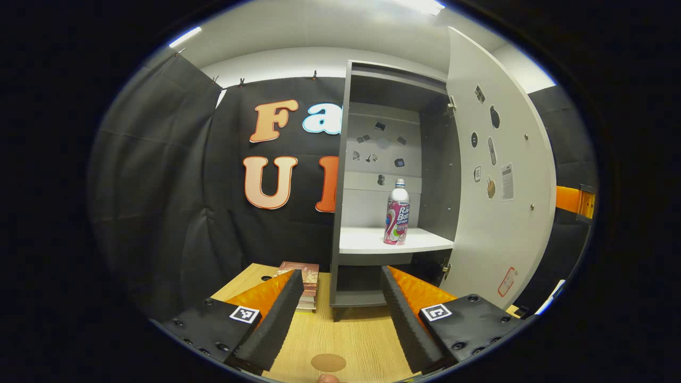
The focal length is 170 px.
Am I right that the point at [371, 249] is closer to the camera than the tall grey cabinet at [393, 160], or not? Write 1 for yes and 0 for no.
1
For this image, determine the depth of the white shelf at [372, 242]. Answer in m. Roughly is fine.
Somewhere near 0.45 m.
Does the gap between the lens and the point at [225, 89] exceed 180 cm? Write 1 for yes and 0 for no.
0
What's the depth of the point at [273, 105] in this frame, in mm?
Close to 855 mm.
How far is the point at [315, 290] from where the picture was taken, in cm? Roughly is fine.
Somewhere near 48 cm.
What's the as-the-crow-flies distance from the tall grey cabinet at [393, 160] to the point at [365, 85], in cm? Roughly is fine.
Just about 37 cm.
